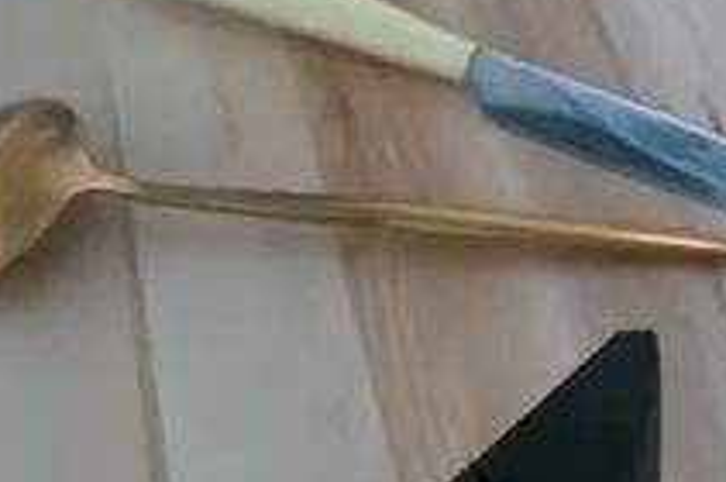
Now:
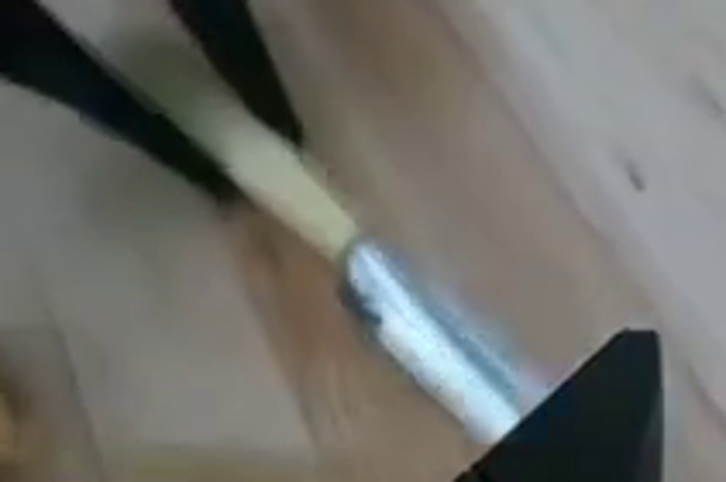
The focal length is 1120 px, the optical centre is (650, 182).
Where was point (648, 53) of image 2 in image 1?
out of view
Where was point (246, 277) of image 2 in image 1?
[314, 134]
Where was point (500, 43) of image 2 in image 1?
out of view
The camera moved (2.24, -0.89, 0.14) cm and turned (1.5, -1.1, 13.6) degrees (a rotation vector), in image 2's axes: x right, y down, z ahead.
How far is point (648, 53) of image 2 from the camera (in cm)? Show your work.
Same point in image 1: out of view, so can't triangulate
Estimated depth ≈ 29.0 cm
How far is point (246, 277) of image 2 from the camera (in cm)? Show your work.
Same point in image 1: (314, 134)
Lens distortion: small
Corrected for the turn = (314, 134) rotated by (-1.5, 1.1, -13.6) degrees = (339, 241)
Parallax in x = 339 - 246 = 93 px
Pixels from centre = 339 - 650 = -311 px
Depth = (focal length · move right - pixels from centre · move ahead) / parallax = (1120 · 2.24 - (-311) · 0.14) / 93 = (2508.8 - (-43.54)) / 93 = 2552.34 / 93 = 27.4 cm
